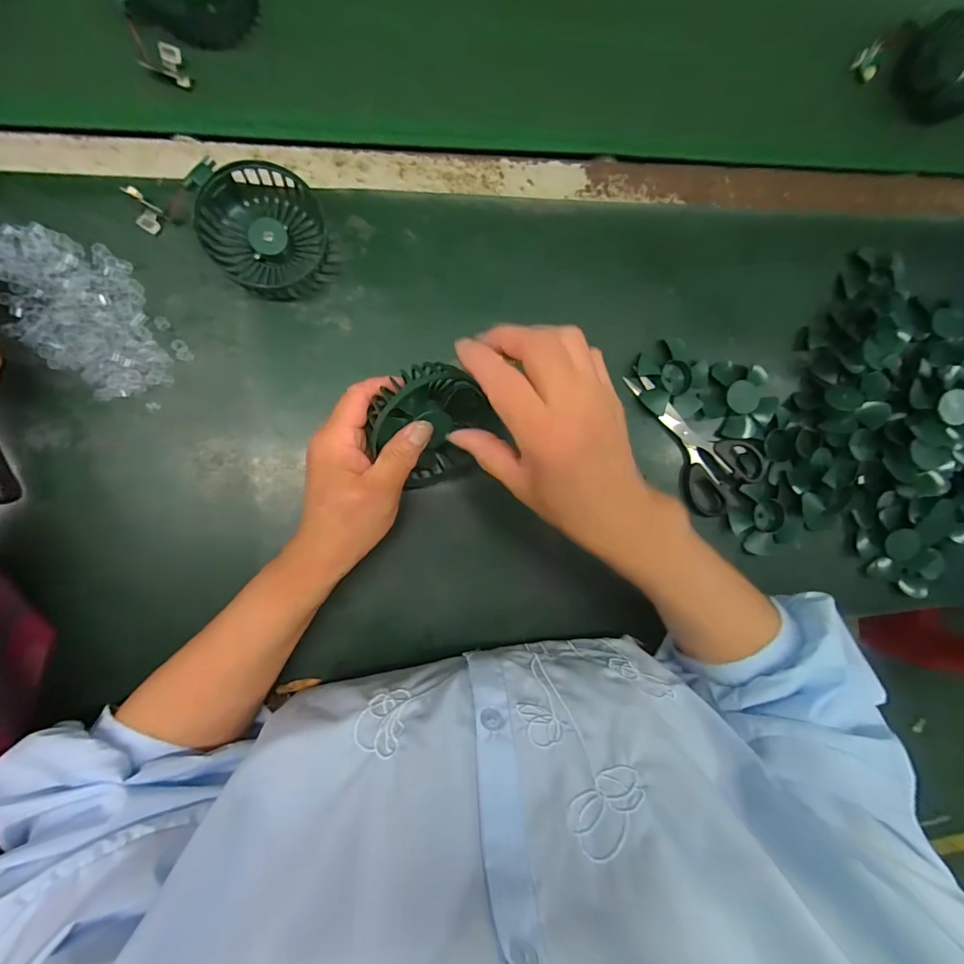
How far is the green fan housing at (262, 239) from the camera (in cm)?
33.0
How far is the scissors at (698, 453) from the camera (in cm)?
39.7
